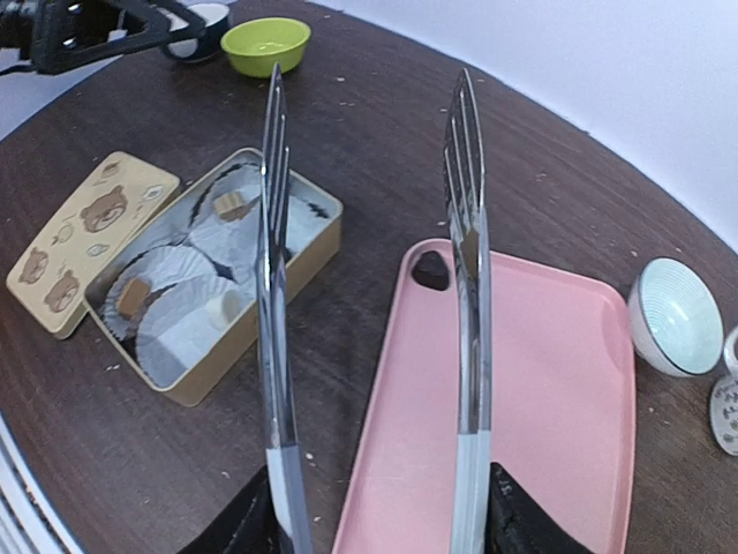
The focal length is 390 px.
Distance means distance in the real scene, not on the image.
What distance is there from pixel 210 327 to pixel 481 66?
0.532 meters

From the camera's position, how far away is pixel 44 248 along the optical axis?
29.0 cm

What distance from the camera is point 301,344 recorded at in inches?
11.33

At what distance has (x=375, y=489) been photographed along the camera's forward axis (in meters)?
0.238

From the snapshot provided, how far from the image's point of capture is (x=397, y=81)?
46.8 centimetres

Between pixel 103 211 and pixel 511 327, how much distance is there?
394 millimetres

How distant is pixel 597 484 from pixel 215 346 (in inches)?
11.92

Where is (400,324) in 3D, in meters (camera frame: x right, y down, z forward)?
(0.020, 0.039, 0.299)

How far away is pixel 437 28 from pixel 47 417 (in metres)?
0.695

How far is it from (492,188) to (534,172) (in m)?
0.067

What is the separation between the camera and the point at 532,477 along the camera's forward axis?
0.247m

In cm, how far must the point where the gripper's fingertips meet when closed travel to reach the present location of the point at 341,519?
16.2

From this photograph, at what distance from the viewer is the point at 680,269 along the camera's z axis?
0.950ft

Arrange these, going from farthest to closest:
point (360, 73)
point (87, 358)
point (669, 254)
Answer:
point (360, 73), point (669, 254), point (87, 358)

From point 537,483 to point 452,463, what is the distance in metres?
0.070

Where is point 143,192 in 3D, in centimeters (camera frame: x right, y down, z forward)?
(-22.7, -8.0, 33.3)

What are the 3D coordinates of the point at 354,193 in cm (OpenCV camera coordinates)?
(-1.9, -7.6, 36.5)

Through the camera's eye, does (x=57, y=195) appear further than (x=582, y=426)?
Yes

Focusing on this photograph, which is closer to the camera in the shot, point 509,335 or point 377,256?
point 509,335

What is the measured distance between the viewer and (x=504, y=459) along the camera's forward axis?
0.832 ft

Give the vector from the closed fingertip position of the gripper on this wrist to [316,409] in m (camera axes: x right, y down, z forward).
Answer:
(-0.043, 0.041, 0.173)

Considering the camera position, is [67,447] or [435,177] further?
[435,177]

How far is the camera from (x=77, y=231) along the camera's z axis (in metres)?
0.304

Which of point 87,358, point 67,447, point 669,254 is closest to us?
point 67,447

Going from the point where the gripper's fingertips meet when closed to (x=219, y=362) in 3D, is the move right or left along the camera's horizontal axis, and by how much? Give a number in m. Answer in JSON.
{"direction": "left", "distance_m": 0.109}

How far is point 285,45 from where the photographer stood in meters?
0.466

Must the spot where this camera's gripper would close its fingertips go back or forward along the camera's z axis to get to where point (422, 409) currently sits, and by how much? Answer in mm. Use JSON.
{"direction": "forward", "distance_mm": 178}
